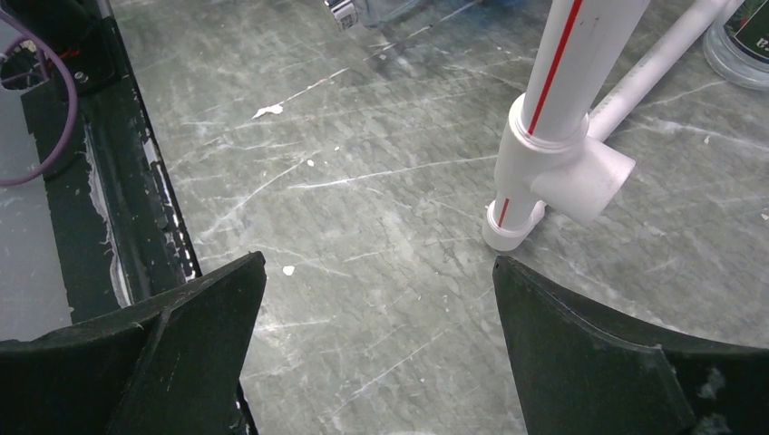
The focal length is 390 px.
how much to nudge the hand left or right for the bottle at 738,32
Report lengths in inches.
Right by 11.7 inches.
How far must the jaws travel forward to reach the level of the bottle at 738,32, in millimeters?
About 250 millimeters.
